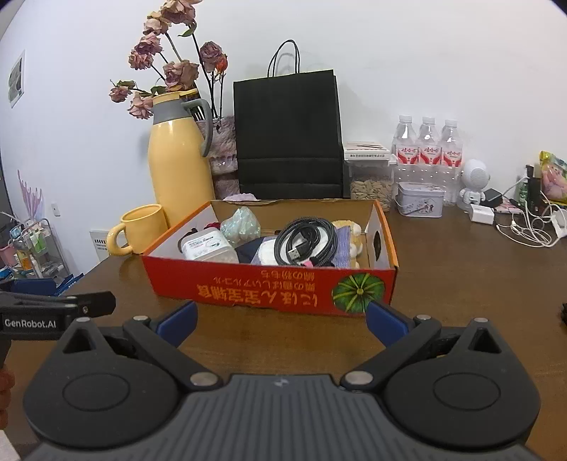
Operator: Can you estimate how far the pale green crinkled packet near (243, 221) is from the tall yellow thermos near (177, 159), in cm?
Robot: Around 21.7 centimeters.
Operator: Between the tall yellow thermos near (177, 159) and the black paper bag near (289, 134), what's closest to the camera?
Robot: The tall yellow thermos.
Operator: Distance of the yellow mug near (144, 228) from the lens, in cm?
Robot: It's roughly 46.7 centimeters from the lens.
